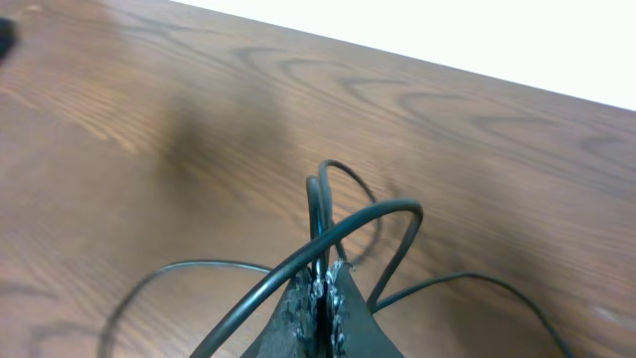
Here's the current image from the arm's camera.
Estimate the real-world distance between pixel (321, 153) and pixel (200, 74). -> approximately 26.7 centimetres
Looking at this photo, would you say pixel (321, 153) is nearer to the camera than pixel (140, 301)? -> no
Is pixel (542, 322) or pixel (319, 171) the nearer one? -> pixel (542, 322)
